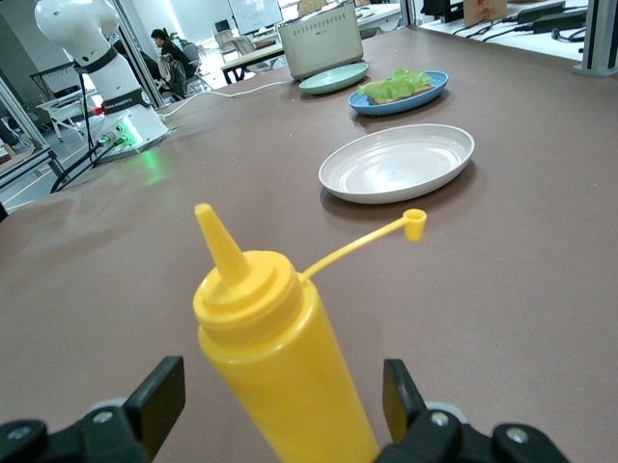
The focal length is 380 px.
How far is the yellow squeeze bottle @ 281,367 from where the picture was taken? Maybe 0.122 metres.
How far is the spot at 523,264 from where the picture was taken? Maybe 0.299 metres.
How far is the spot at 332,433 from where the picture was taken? Maybe 0.151 metres.
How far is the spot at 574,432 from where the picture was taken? Maybe 0.194 metres.
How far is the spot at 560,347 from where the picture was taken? Maybe 0.233 metres.
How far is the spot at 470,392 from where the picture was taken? Maybe 0.226 metres.
